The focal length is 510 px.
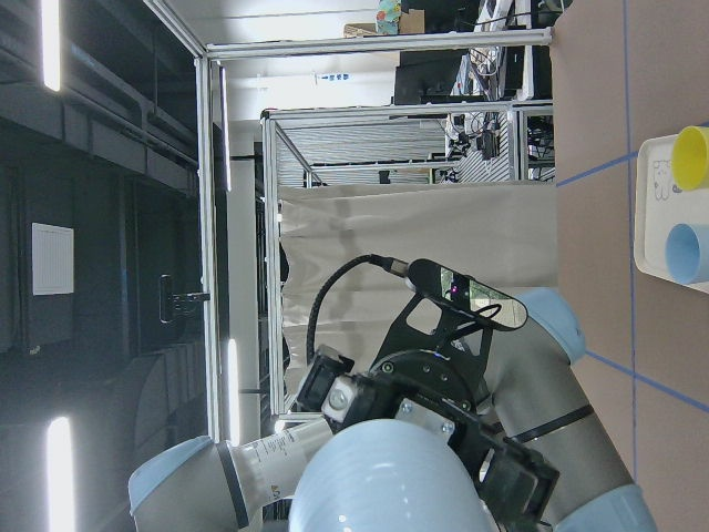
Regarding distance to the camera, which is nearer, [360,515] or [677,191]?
[360,515]

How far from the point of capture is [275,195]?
1.951m

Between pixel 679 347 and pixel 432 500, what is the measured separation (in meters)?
0.762

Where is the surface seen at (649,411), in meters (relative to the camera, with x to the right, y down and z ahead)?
(0.508, 0.255, 0.883)

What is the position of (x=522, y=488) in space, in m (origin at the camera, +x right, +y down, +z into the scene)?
(0.088, 0.118, 0.270)

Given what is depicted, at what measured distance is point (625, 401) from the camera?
97.5 cm

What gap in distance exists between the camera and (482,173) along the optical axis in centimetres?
234.2

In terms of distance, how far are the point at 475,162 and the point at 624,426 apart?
1708 millimetres

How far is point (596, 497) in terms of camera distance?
38.4 centimetres

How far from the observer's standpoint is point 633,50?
2.961ft

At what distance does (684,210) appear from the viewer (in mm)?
763

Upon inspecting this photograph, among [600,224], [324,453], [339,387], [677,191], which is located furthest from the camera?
[600,224]

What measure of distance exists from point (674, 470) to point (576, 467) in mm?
561

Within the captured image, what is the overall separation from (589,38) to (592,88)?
0.105 m

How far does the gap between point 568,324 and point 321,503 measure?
1.029 feet

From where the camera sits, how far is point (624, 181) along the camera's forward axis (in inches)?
37.63

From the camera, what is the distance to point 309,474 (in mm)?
228

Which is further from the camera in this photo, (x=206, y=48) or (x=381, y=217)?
(x=381, y=217)

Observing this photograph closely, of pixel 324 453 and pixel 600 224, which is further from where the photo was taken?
pixel 600 224

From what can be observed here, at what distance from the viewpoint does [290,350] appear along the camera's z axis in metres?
1.964

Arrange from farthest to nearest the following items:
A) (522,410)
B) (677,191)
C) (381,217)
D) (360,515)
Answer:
(381,217), (677,191), (522,410), (360,515)

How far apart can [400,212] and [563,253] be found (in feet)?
2.360

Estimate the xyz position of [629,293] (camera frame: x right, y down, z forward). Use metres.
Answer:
(0.505, 0.053, 0.944)
